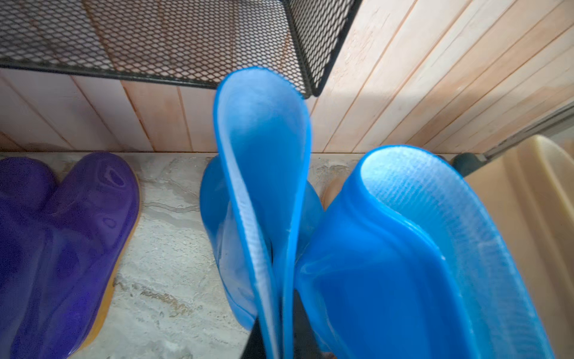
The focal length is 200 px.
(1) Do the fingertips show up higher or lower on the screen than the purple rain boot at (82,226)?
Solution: The fingertips are lower in the image.
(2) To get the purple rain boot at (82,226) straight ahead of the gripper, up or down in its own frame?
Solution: Move down.
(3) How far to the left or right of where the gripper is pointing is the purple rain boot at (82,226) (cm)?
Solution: Should be 22.8 centimeters left.
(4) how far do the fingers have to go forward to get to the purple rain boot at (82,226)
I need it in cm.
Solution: 12.2 centimeters.
